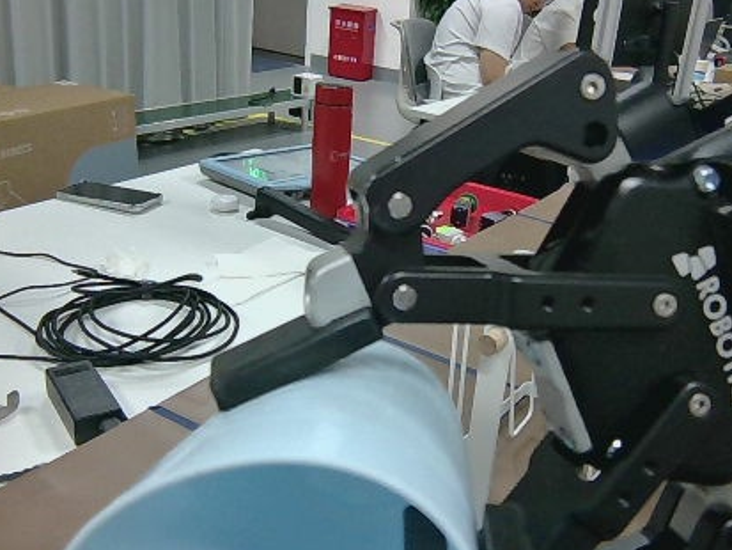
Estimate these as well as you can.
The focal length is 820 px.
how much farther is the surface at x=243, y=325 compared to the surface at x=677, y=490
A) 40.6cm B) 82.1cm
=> B
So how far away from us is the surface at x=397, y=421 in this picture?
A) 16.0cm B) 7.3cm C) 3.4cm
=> A
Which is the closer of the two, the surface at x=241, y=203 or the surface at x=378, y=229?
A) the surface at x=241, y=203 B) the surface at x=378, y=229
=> B
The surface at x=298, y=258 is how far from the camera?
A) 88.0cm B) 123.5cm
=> B
